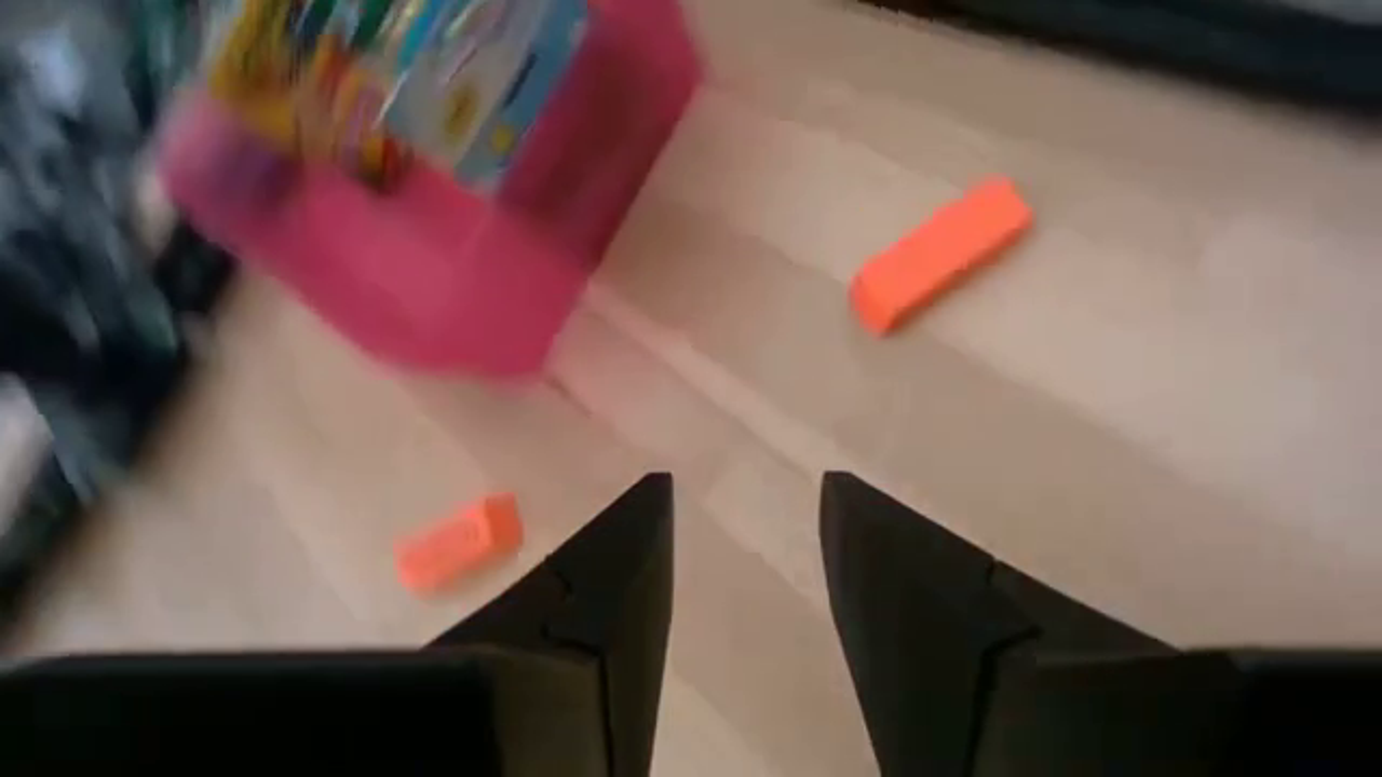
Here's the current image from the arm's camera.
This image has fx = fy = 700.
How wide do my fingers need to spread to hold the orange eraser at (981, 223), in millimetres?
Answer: Roughly 20 millimetres.
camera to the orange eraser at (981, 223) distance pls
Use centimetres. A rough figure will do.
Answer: Roughly 21 centimetres.
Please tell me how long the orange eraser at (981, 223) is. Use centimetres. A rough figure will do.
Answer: Roughly 6 centimetres.
